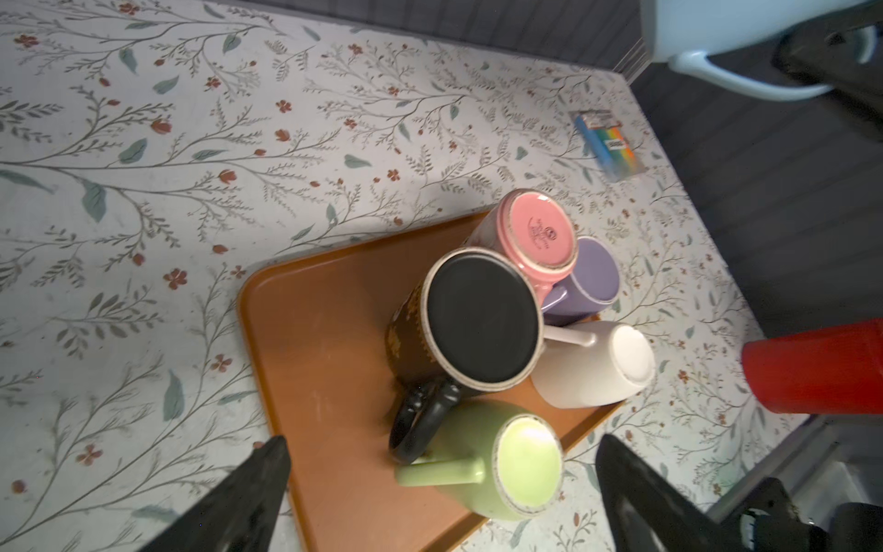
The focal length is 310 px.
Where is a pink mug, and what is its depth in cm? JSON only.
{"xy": [525, 228], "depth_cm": 26.9}
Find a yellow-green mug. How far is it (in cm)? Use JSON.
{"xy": [492, 461], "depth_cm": 20.2}
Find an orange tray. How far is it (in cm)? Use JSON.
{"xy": [320, 303], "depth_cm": 29.5}
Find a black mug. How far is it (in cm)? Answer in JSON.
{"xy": [464, 330], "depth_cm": 21.9}
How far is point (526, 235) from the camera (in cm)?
26.6
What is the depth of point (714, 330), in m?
0.501
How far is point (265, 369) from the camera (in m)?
0.261
